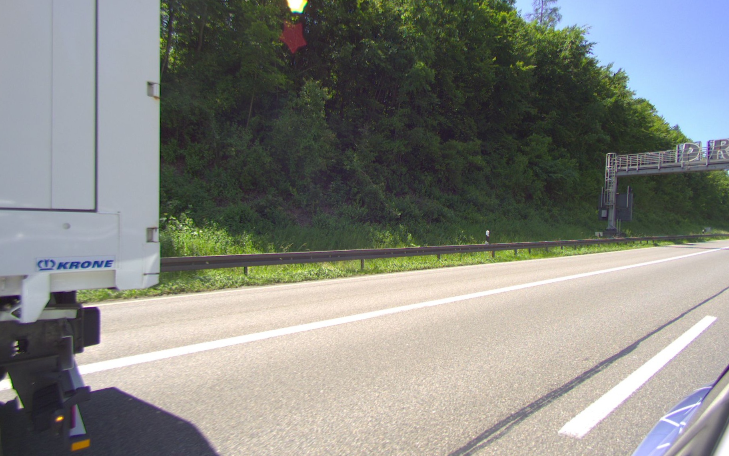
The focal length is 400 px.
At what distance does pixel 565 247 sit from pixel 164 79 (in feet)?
84.2

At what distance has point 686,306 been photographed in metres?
7.65

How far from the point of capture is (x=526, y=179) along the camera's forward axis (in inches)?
1337

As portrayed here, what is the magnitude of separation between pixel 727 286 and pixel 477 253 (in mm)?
10649

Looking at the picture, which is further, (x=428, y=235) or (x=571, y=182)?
(x=571, y=182)

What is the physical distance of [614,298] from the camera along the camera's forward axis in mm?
8297

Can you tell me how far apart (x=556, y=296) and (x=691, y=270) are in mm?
9637

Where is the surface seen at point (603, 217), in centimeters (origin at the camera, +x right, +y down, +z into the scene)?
(2197, -91, 3697)

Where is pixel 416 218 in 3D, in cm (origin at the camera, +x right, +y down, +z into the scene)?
(278, -50, 2132)

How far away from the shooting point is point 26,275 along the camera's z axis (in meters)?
1.64

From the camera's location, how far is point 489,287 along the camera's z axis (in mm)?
9624

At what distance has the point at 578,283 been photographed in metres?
10.8

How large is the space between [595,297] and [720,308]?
1.97 m

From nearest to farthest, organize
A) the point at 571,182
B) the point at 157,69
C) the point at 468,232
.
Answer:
1. the point at 157,69
2. the point at 468,232
3. the point at 571,182

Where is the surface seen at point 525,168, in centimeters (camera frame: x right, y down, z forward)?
(1519, -542, 3771)

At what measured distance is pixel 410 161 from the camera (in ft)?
96.3

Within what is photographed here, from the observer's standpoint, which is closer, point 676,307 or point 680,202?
point 676,307

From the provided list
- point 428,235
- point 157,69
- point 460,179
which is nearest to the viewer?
point 157,69

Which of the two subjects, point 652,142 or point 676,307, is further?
point 652,142

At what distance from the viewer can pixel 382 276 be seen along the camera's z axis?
1170 centimetres

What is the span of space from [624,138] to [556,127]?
17048 millimetres

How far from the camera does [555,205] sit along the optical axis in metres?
38.1

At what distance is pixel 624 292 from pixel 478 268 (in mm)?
5314
